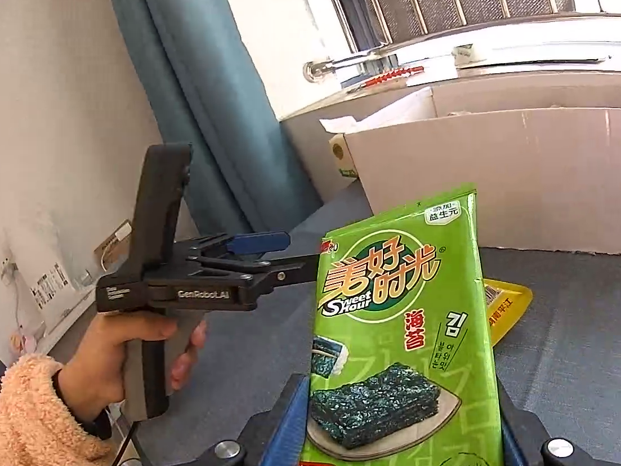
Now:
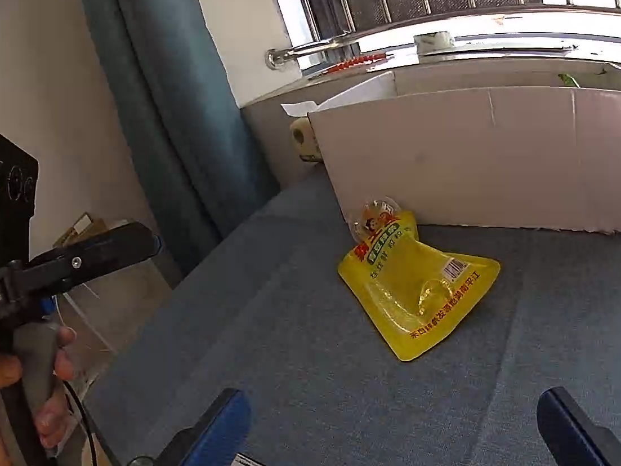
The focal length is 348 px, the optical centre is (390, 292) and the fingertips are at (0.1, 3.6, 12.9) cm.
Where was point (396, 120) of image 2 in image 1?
[434, 142]
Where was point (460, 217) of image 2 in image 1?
[496, 240]
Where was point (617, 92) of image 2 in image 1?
out of view
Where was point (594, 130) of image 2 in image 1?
out of view
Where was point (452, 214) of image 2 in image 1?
[488, 236]
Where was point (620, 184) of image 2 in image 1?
out of view
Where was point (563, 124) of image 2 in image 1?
[597, 145]
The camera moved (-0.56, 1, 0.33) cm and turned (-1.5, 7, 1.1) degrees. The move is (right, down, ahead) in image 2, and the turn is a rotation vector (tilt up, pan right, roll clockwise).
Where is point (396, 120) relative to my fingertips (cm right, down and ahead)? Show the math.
Same point in image 1: (434, 142)
Lens distortion: too large to triangulate
Estimated depth ≈ 24.4 cm
Right of the camera ≈ 0.5 cm
Down from the camera ≈ -13.2 cm
From the fingertips = (right, down, depth) - fingertips = (0.5, -13.2, 24.4) - (0.1, 3.6, 12.9) = (0.4, -16.8, 11.5) cm
Is that point where the fingertips would close? no
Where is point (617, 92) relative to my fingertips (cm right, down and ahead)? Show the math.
Same point in image 1: out of view, so can't triangulate
Estimated depth ≈ 16.7 cm
Right of the camera ≈ 15.3 cm
Down from the camera ≈ -13.4 cm
From the fingertips = (right, down, depth) - fingertips = (15.3, -13.4, 16.7) - (0.1, 3.6, 12.9) = (15.2, -17.0, 3.8) cm
Is that point where the fingertips would close? no
